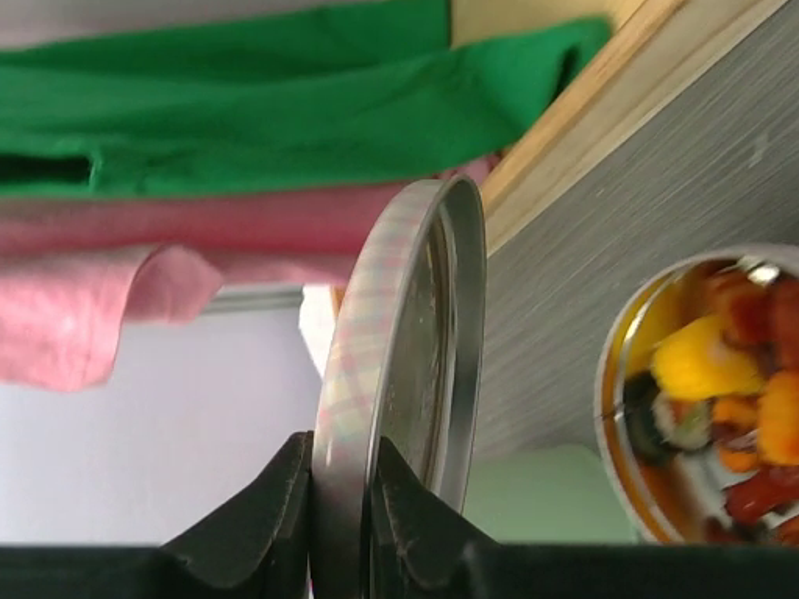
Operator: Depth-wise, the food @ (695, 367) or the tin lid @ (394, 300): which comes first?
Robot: The tin lid
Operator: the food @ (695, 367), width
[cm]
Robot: 3.6 cm
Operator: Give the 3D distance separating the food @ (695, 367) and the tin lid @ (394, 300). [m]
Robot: 0.213 m
